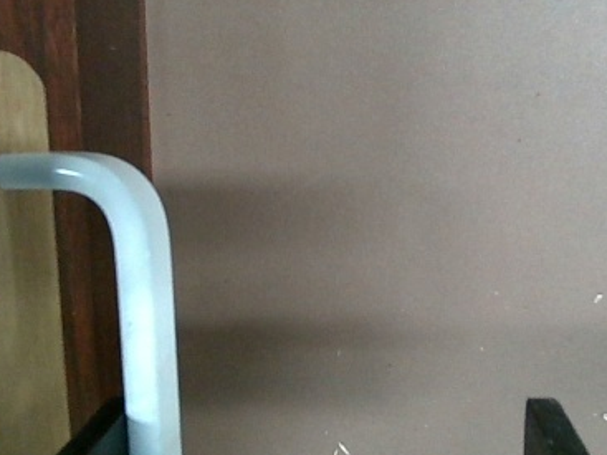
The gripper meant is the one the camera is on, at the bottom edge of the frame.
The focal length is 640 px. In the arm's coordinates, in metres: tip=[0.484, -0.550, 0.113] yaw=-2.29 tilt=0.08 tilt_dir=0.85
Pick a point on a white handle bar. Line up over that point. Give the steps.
White handle bar: at (149, 356)
Going straight down, the gripper lands at: (376, 308)
Offset right in the image ≈ -0.034 m
Offset up in the image ≈ 0.033 m (as if seen from straight overhead; perspective puts the point's pixel below the landing spot)
Image right, in the arm's axes = (cos(yaw), sin(yaw)) = (cos(-2.29), sin(-2.29)) = (-0.659, -0.752)
Image up, in the arm's axes = (-sin(yaw), cos(yaw)) = (0.752, -0.659)
Move = offset right × image right + offset up × image up = -0.034 × (-0.659, -0.752) + 0.033 × (0.752, -0.659) = (0.047, 0.004) m
Goal = tip + move = (0.484, -0.550) + (0.047, 0.004) = (0.531, -0.546) m
Length of the move = √(0.047² + 0.004²) = 0.047 m
Lined up already (within 0.02 m)? 0.047 ≥ 0.02, so no
